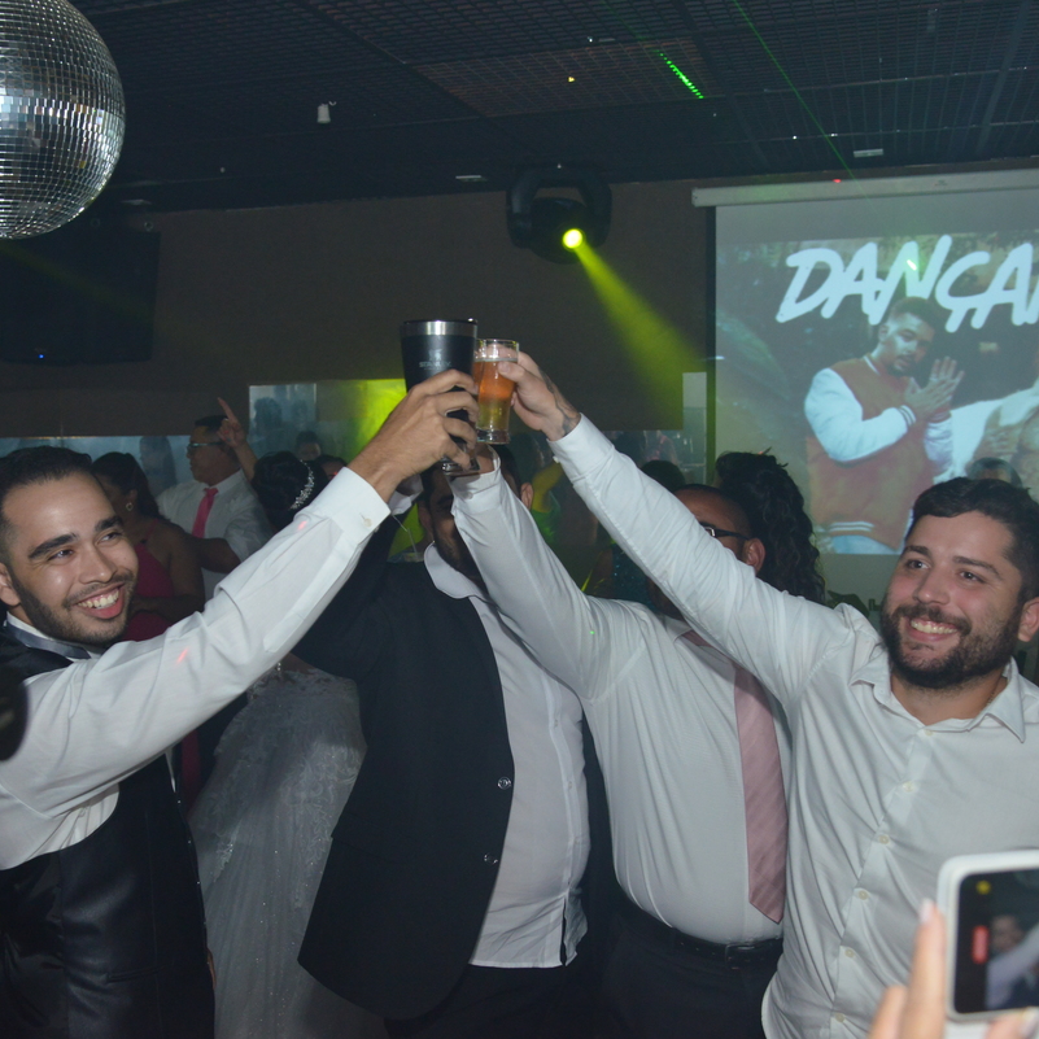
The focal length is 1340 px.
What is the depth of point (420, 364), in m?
1.491
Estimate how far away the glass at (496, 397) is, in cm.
156.0
